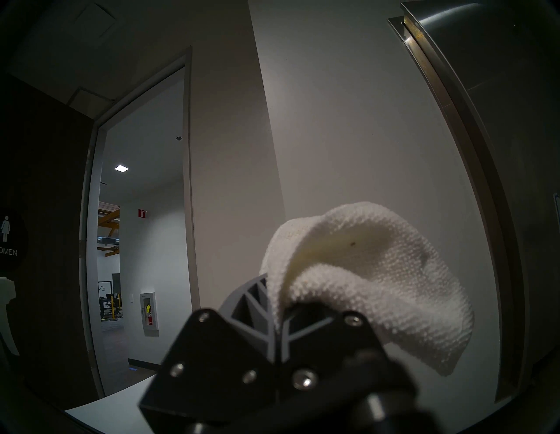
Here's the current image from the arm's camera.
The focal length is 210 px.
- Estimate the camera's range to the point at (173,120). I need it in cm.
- It's about 182 centimetres away.
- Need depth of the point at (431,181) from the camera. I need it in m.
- It's 0.28 metres away.
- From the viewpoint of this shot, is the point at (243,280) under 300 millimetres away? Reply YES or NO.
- NO
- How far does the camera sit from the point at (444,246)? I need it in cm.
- Depth: 26 centimetres.
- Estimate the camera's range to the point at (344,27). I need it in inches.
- The depth is 15 inches.
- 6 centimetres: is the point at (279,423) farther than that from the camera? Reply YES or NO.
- NO
